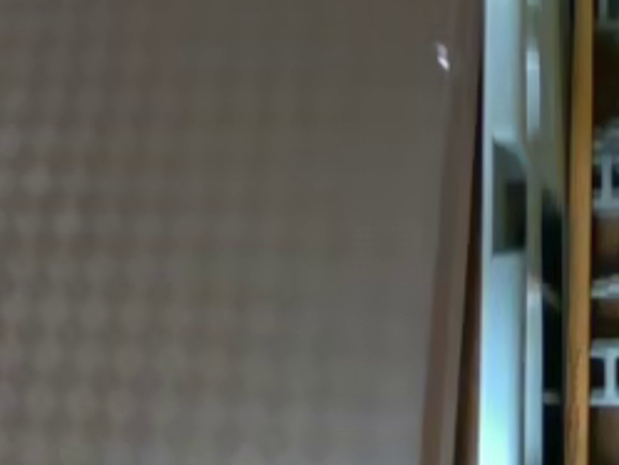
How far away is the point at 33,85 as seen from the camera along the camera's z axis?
375 mm

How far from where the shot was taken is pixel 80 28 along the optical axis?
0.373 meters

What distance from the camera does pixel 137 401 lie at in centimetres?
32.4

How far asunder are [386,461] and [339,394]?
0.098 ft

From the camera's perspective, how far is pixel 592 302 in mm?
261

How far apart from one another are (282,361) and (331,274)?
3.7 centimetres

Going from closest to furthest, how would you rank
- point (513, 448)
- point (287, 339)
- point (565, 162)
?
point (513, 448) → point (565, 162) → point (287, 339)

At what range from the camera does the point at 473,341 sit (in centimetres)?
28.1

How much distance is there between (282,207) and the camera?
32.1cm

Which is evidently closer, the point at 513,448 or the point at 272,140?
the point at 513,448

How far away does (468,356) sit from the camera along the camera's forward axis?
28.1cm

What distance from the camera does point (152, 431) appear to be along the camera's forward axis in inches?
12.57

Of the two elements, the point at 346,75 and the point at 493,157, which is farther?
the point at 346,75

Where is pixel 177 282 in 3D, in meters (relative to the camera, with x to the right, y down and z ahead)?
(-0.048, 0.019, 0.329)

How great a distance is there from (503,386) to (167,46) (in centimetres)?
23.1

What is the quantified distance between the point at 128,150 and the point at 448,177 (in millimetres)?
134

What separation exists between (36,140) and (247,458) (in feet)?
0.535

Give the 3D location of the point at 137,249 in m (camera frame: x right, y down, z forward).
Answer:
(-0.064, 0.007, 0.339)

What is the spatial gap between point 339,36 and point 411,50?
31 mm

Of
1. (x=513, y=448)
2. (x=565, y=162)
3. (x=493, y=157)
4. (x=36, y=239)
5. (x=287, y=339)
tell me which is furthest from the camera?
(x=36, y=239)

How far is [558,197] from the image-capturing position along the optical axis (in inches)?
9.51

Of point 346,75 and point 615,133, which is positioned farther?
point 346,75

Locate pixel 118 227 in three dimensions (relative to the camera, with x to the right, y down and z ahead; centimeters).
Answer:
(-7.3, -0.2, 34.4)
